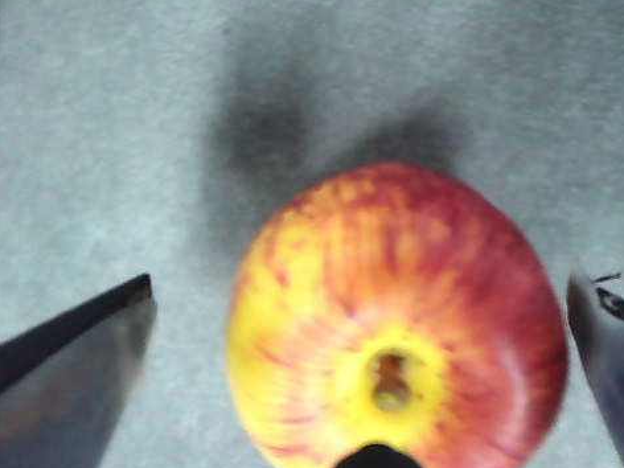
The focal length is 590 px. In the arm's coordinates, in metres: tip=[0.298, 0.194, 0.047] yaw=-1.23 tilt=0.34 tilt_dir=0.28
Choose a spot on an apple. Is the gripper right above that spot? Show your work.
Apple: pixel (397, 317)
Spot straight below the gripper: (366, 291)
Gap right in the image ≈ 0.005 m
Gap up in the image ≈ 0.001 m
Image right, in the arm's axes = (cos(yaw), sin(yaw)) = (cos(-1.23), sin(-1.23)) = (0.334, -0.942)
Image up, in the arm's axes = (-sin(yaw), cos(yaw)) = (0.942, 0.334)
Move = gap right × image right + gap up × image up = 0.005 × (0.334, -0.942) + 0.001 × (0.942, 0.334) = (0.003, -0.004) m
New position = tip + move = (0.298, 0.194) + (0.003, -0.004) = (0.301, 0.190) m
Length of the move = √(0.003² + (-0.004)²) = 0.005 m
Lined up (within 0.02 m)? 0.005 < 0.02, so yes
